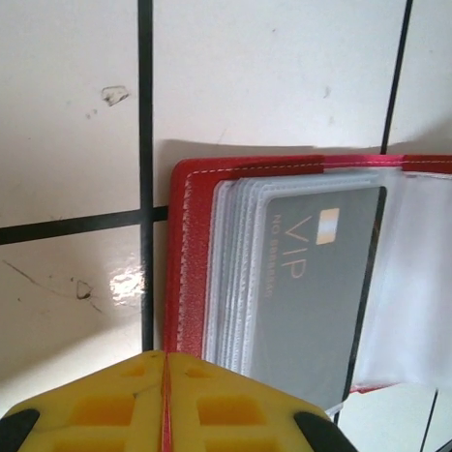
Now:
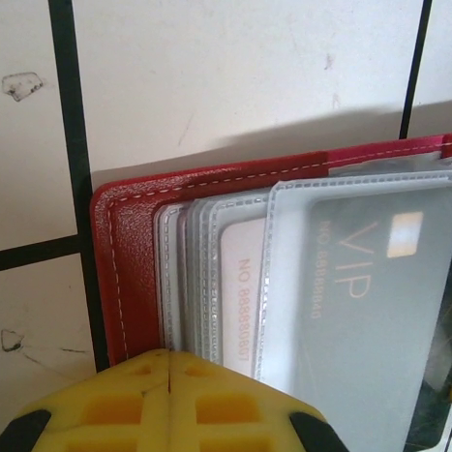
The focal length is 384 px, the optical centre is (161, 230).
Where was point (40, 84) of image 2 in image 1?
[126, 95]
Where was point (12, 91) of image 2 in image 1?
[107, 98]
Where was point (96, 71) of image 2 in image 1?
[164, 88]
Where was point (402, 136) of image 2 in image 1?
[382, 153]
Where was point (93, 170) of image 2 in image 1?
[155, 161]
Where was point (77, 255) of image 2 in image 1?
[138, 226]
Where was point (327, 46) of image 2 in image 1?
[326, 80]
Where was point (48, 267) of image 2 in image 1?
[117, 233]
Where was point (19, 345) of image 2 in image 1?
[89, 295]
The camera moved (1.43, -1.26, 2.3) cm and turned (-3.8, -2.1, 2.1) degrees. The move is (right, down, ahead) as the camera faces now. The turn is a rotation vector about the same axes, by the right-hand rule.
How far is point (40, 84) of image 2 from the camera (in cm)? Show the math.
In image 1: (126, 95)
Lens distortion: small
Without the rotation = (126, 95) rotated by (3.8, 2.1, -2.1) degrees = (134, 67)
Shift in x = 134 - 40 = 94 px
Pixels from centre = 134 - 161 = -27 px
Depth = (focal length * move right - pixels from centre * move ahead) / shift = (384 * 1.43 - (-27) * 2.3) / 94 = (549.12 - (-62.1)) / 94 = 611.22 / 94 = 6.5 cm
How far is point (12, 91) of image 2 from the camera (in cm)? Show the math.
In image 1: (107, 98)
Lens distortion: small
Without the rotation = (107, 98) rotated by (3.8, 2.1, -2.1) degrees = (115, 71)
Shift in x = 115 - 12 = 103 px
Pixels from centre = 115 - 161 = -46 px
Depth = (focal length * move right - pixels from centre * move ahead) / shift = (384 * 1.43 - (-46) * 2.3) / 103 = (549.12 - (-105.8)) / 103 = 654.92 / 103 = 6.4 cm
